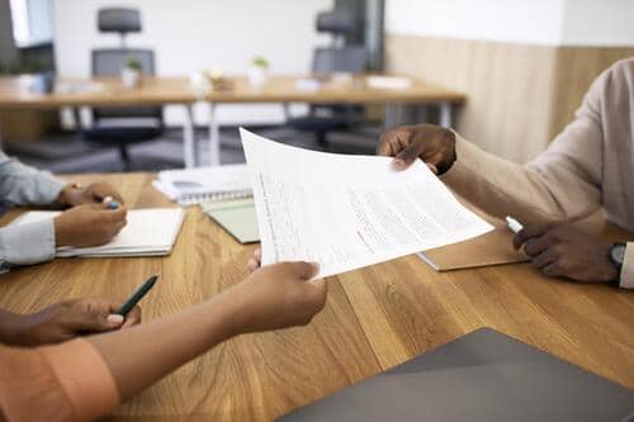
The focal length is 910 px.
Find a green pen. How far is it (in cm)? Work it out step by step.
Pixel: (137, 295)
Endpoints: (119, 314), (157, 274)
Size in pixels = sqrt((157 - 119)^2 + (314 - 274)^2) = 55 px
True size ≈ 6.0 cm
Depth = focal length * true size / size in pixels = 910 * 6.0 / 55 = 99.3 cm
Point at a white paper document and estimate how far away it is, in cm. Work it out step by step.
Pixel: (349, 208)
Endpoints: (255, 193), (491, 228)
Size in pixels = sqrt((491 - 255)^2 + (228 - 193)^2) = 239 px
True size ≈ 27.6 cm
Depth = focal length * true size / size in pixels = 910 * 27.6 / 239 = 105.1 cm
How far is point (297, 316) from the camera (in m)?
0.921
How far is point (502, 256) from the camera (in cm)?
121.2
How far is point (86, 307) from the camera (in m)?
0.986
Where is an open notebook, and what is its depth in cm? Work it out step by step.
Pixel: (131, 236)
Endpoints: (14, 223), (179, 231)
Size in pixels = sqrt((179 - 14)^2 + (231 - 223)^2) = 165 px
True size ≈ 22.8 cm
Depth = focal length * true size / size in pixels = 910 * 22.8 / 165 = 125.7 cm
